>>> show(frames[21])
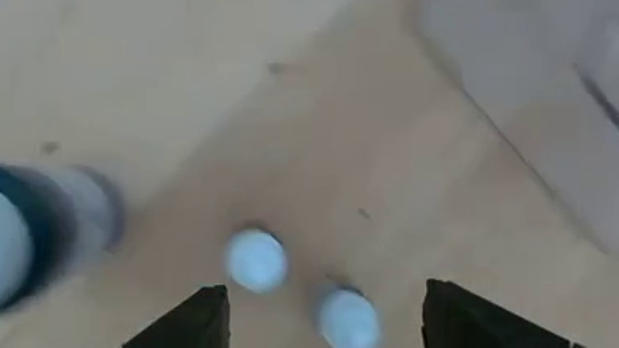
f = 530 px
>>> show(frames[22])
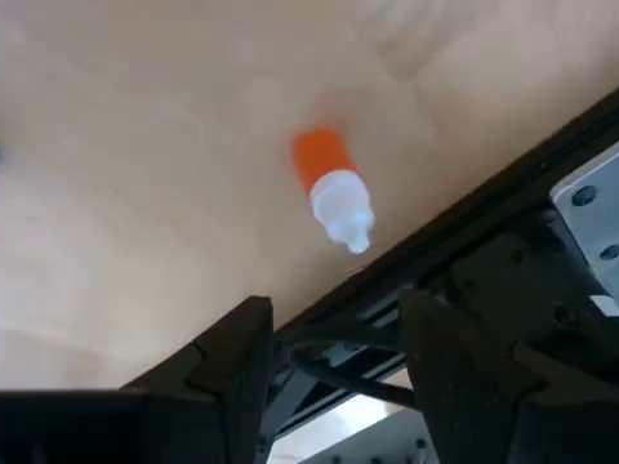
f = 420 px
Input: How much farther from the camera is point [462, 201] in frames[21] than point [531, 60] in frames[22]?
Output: 4.9 centimeters
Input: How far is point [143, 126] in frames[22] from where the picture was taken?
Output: 13.0 centimeters
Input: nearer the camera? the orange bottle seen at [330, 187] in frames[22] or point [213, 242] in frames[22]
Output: the orange bottle seen at [330, 187] in frames[22]
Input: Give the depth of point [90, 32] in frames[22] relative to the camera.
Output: 10.8 centimeters
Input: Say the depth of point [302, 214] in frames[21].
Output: 19.0 centimeters
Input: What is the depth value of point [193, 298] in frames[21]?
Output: 9.4 centimeters
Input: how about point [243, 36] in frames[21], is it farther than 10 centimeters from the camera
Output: yep
